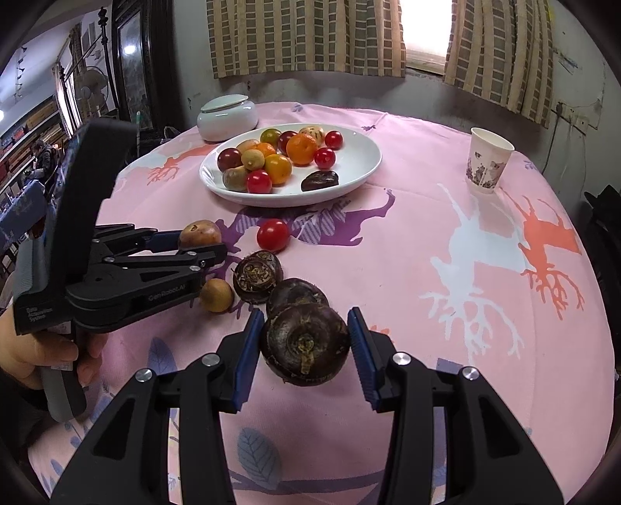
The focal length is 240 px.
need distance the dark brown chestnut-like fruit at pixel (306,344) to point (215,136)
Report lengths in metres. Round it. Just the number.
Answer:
0.48
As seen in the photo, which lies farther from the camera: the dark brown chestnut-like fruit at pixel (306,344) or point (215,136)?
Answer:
point (215,136)
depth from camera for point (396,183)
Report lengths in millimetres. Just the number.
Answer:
296
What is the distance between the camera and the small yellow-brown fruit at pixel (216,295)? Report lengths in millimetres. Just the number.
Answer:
172
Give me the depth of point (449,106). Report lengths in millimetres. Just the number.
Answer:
709
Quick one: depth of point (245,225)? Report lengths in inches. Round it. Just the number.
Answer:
10
